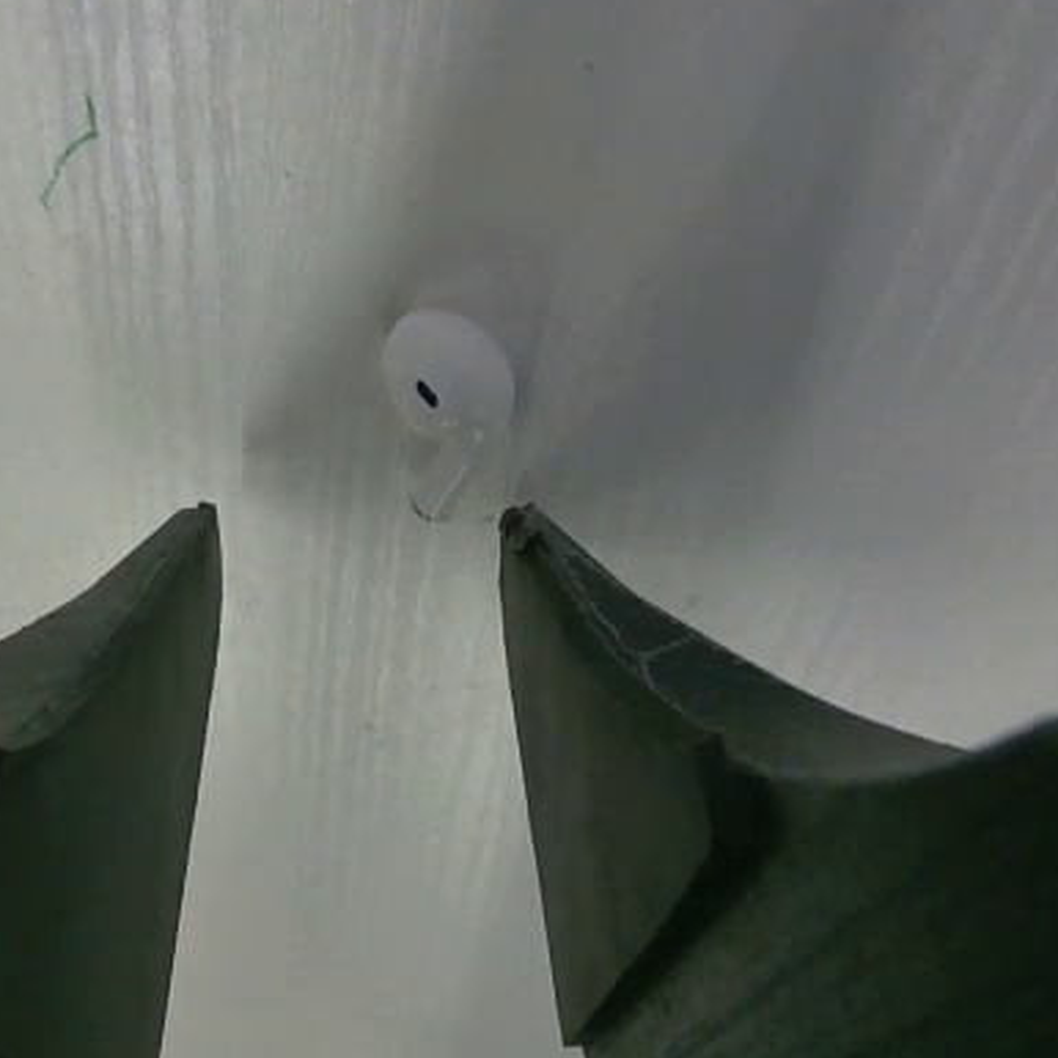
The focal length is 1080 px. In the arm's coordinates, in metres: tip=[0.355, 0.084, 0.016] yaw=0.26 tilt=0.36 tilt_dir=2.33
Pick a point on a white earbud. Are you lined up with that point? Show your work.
White earbud: at (446, 377)
Spot straight below the gripper: (369, 498)
Gap right in the picture ≈ 0.011 m
Gap up in the picture ≈ 0.022 m
Picture right, in the arm's axes = (cos(yaw), sin(yaw)) = (cos(0.26), sin(0.26)) = (0.966, 0.257)
Picture up, in the arm's axes = (-sin(yaw), cos(yaw)) = (-0.257, 0.966)
Move = gap right · picture right + gap up · picture up = 0.011 · (0.966, 0.257) + 0.022 · (-0.257, 0.966) = (0.005, 0.024) m
Goal = tip + move = (0.355, 0.084) + (0.005, 0.024) = (0.360, 0.108) m
Length of the move = √(0.005² + 0.024²) = 0.025 m
Lined up (within 0.02 m)? 0.025 ≥ 0.02, so no
